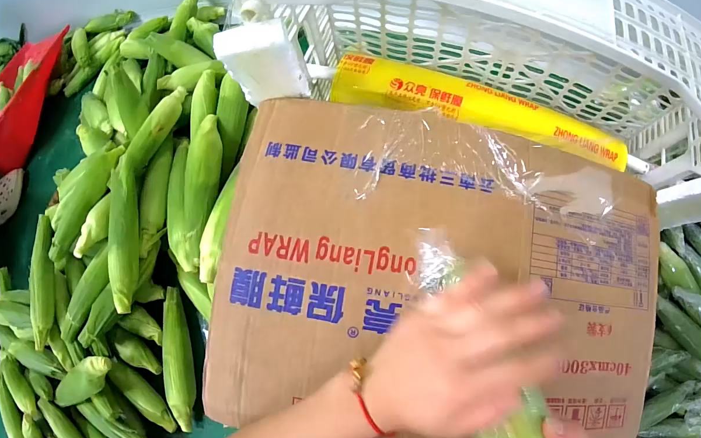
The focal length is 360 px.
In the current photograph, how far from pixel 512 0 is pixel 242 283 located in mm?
342

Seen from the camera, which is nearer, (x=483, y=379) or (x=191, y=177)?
(x=483, y=379)

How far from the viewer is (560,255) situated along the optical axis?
1.042 feet

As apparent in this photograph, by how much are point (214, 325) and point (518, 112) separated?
43.0 centimetres

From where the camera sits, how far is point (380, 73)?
0.447 meters

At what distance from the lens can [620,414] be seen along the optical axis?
26.6cm

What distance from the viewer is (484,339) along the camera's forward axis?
189 millimetres

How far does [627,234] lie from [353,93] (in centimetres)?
38.0

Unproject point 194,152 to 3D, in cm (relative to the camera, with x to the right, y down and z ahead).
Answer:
(-26.1, -11.2, 54.8)

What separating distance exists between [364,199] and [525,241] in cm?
16.3

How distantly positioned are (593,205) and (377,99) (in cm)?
29.2

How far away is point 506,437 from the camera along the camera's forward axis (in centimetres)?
17.8

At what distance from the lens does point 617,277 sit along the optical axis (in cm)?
31.1

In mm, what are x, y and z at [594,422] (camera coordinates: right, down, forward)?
(246, 213, 267)

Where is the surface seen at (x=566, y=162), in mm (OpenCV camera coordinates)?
(235, -70, 346)

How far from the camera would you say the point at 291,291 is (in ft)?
1.065

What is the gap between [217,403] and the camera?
0.300 metres

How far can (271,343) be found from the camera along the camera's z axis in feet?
1.030

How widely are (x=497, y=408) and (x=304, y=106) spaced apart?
0.335 meters
